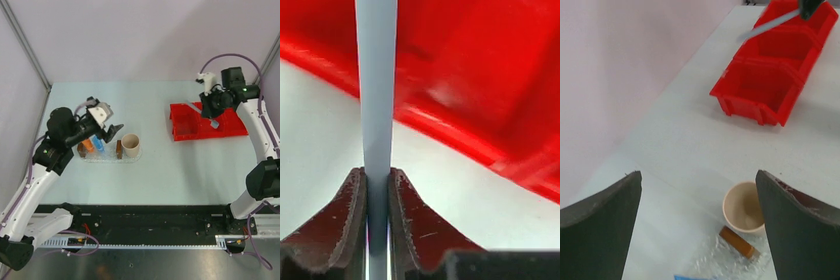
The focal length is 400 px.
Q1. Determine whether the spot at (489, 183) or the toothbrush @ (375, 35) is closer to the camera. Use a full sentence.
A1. The nearer to the camera, of the spot at (489, 183) and the toothbrush @ (375, 35), is the toothbrush @ (375, 35).

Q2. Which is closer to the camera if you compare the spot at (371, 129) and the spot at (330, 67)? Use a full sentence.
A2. In this photo, of the spot at (371, 129) and the spot at (330, 67), the one closer to the camera is the spot at (371, 129).

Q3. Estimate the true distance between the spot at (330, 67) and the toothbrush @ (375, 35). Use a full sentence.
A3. The Euclidean distance from the spot at (330, 67) to the toothbrush @ (375, 35) measures 202 mm.

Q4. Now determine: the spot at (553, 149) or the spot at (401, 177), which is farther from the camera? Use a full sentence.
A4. Between the spot at (553, 149) and the spot at (401, 177), the greater distance from the camera belongs to the spot at (553, 149).

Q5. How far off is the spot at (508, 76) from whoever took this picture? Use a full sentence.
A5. The picture puts the spot at (508, 76) at a depth of 360 mm.

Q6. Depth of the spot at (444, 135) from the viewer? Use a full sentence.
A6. The spot at (444, 135) sits 328 mm from the camera.

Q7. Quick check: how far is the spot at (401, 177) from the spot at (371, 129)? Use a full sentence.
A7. The 3D distance between the spot at (401, 177) and the spot at (371, 129) comes to 19 mm.

